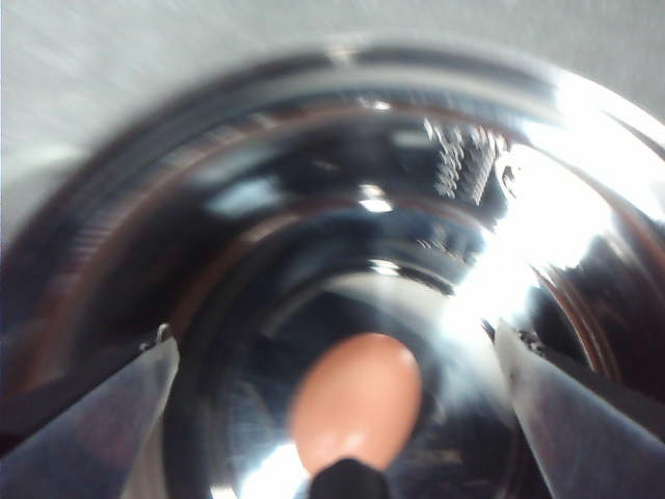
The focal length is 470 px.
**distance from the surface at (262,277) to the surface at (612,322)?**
14.5 centimeters

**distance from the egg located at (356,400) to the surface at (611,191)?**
10.5 centimeters

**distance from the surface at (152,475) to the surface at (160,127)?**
13.6 centimeters

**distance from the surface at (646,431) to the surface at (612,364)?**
9.7 centimeters

